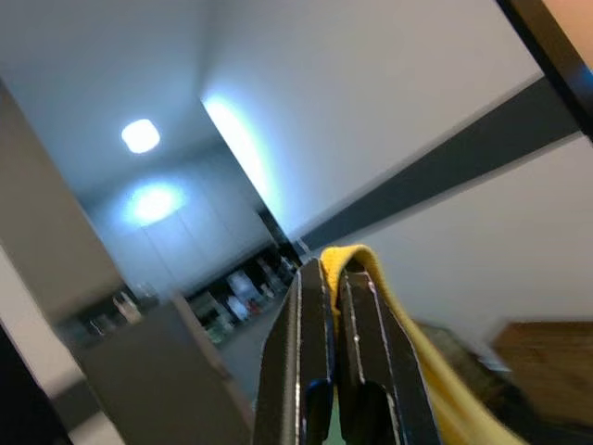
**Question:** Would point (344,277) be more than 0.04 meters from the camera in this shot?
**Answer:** yes

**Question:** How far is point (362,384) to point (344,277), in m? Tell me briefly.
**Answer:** Approximately 0.026 meters.

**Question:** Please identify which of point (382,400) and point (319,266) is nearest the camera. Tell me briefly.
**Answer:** Point (382,400), I think.

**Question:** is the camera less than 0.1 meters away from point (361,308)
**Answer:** yes

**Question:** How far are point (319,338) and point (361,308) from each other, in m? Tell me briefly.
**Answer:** Around 0.012 meters.

